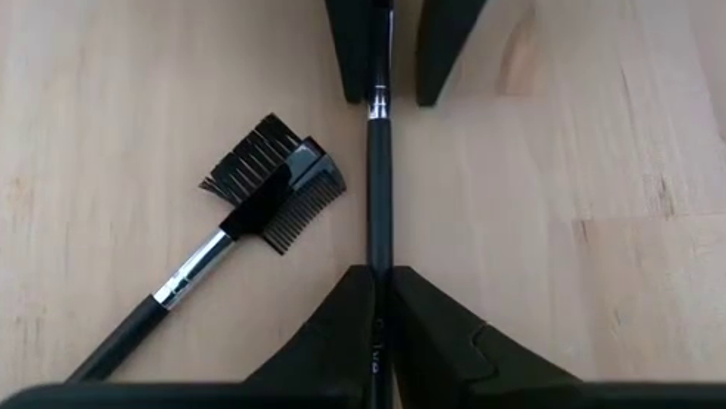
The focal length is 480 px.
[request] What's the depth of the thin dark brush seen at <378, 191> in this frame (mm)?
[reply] 102 mm
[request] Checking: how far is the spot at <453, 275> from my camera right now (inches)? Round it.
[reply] 4 in
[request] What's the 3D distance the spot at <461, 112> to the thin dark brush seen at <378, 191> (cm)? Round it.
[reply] 3 cm
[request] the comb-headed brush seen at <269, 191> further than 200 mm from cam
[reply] no
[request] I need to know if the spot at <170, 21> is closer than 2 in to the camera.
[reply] no
